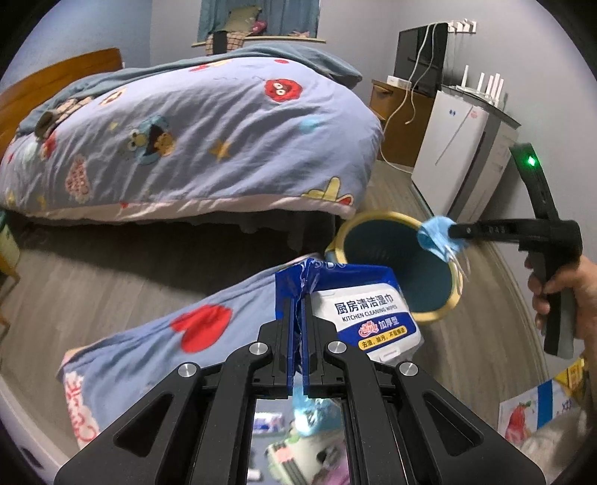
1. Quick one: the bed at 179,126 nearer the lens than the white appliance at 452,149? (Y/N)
Y.
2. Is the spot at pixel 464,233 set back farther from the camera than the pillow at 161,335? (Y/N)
N.
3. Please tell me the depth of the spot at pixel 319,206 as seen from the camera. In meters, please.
0.353 m.
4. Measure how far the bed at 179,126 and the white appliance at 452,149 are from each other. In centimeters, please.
93.8 cm.
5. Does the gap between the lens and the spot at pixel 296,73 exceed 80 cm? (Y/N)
N.
